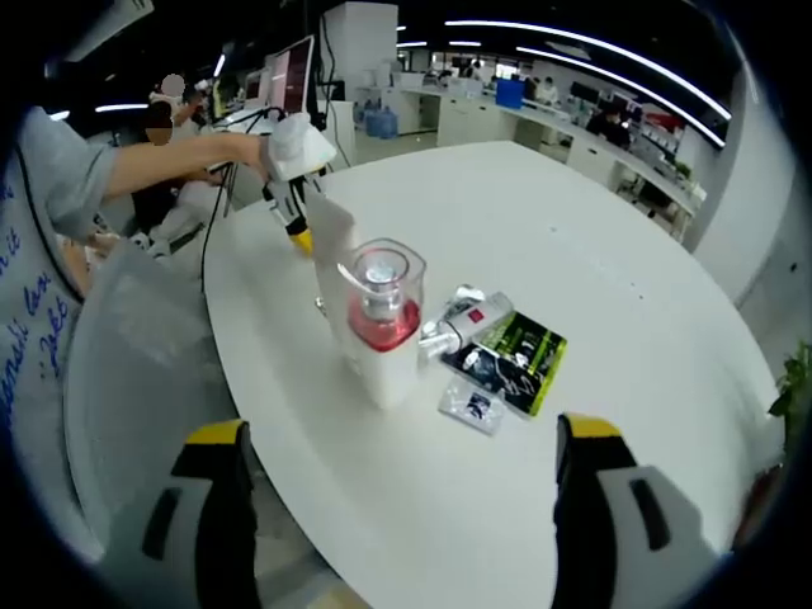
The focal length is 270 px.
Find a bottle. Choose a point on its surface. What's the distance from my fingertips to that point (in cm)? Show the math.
Where the fingertips would meet: at (425, 412), depth ≈ 12.8 cm
Bottle: at (385, 272), depth ≈ 12.9 cm
Ahead = object depth − fingertip depth = 12.9 − 12.8 = 0.1 cm
Right of the fingertips ≈ -2.0 cm
Down from the fingertips ≈ -7.1 cm
Straight-line distance = √(ahead² + right² + down²) = √(0.1² + (-2.0)² + (-7.1)²) = 7.4 cm
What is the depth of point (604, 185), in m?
1.530
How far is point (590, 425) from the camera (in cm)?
8.0
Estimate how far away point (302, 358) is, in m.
0.276
